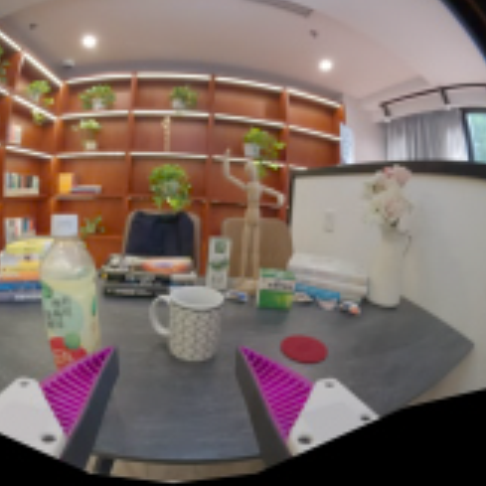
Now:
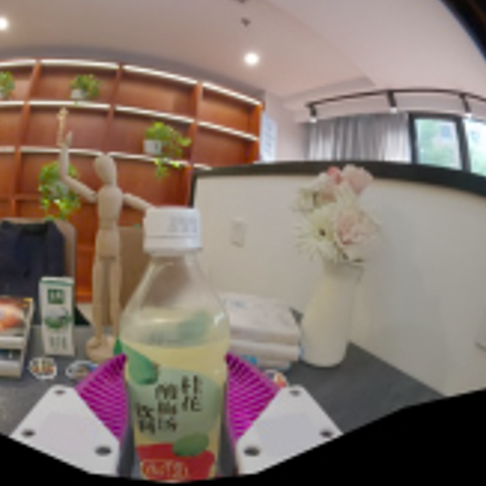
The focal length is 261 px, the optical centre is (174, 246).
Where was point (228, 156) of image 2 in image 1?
[317, 157]
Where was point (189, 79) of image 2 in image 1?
[275, 86]
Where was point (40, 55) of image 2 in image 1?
[134, 69]
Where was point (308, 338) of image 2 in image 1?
[373, 284]
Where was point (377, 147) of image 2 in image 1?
[440, 142]
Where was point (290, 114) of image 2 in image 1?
[368, 115]
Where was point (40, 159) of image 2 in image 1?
[149, 162]
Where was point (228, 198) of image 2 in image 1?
[320, 193]
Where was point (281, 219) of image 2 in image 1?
[359, 208]
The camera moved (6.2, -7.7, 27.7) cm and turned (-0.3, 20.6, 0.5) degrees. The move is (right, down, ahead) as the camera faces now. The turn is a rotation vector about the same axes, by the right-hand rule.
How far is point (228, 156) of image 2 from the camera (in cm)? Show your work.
Match in image 1: (317, 157)
Lens distortion: too large to triangulate
Estimated depth ~ 263.8 cm
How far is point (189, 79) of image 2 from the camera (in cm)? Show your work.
Match in image 1: (275, 86)
Lens distortion: too large to triangulate
Estimated depth ~ 219.4 cm
